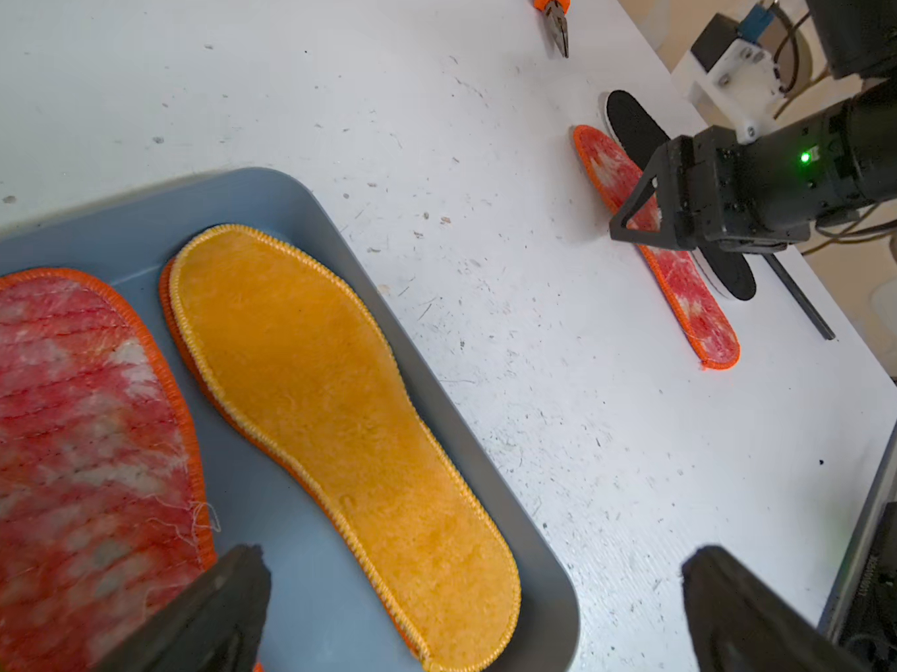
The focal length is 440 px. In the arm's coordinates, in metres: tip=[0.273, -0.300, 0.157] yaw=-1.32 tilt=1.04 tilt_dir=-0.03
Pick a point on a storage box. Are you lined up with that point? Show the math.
Storage box: at (122, 231)
Spot straight below the gripper: (360, 572)
Offset right in the image ≈ -0.125 m
Offset up in the image ≈ 0.125 m
Image right, in the arm's axes = (cos(yaw), sin(yaw)) = (cos(-1.32), sin(-1.32)) = (0.248, -0.969)
Image up, in the arm's axes = (-sin(yaw), cos(yaw)) = (0.969, 0.248)
Move = offset right × image right + offset up × image up = -0.125 × (0.248, -0.969) + 0.125 × (0.969, 0.248) = (0.090, 0.152) m
Goal = tip + move = (0.273, -0.300) + (0.090, 0.152) = (0.363, -0.148) m
Length of the move = √(0.090² + 0.152²) = 0.177 m
Lined up (within 0.02 m)? 0.177 ≥ 0.02, so no
